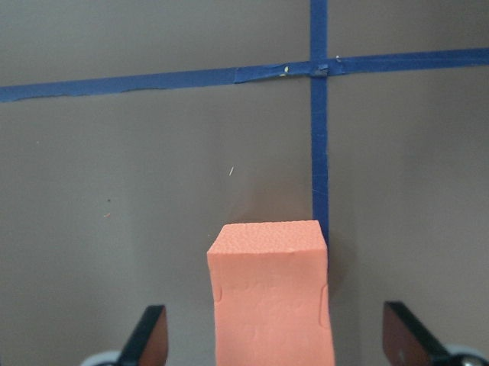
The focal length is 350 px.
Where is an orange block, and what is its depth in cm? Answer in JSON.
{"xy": [269, 266], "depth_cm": 16.5}
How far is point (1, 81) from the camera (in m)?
0.23
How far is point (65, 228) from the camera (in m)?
0.24
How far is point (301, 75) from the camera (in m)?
0.21
